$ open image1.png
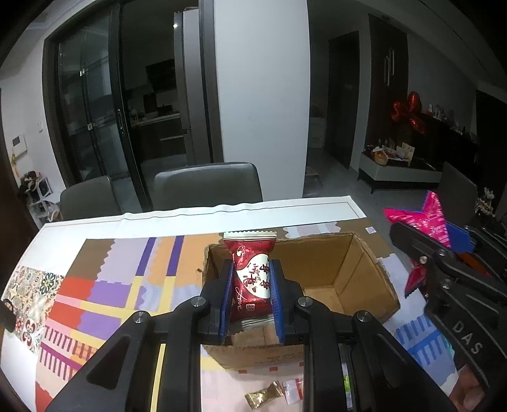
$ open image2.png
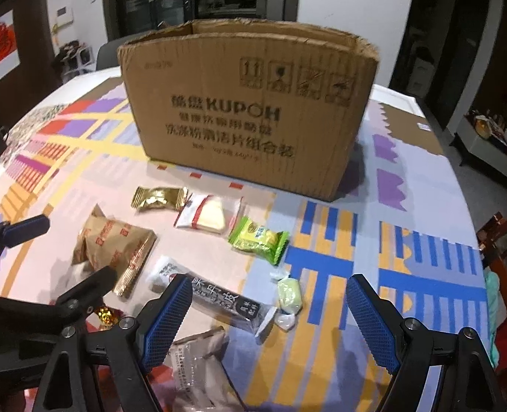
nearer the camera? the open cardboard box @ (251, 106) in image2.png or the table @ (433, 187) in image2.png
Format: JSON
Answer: {"estimate": "open cardboard box"}
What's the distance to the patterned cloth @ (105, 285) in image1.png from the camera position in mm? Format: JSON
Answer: {"estimate_mm": 362}
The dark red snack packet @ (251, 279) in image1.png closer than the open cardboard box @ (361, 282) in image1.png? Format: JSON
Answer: {"estimate": true}
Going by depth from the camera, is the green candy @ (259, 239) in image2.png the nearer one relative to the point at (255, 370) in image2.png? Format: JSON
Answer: {"estimate": false}
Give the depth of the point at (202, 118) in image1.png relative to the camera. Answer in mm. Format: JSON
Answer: {"estimate_mm": 1205}
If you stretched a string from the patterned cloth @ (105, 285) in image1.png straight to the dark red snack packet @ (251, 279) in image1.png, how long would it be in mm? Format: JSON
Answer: {"estimate_mm": 466}
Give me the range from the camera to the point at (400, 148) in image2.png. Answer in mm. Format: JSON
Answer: {"estimate_mm": 295}
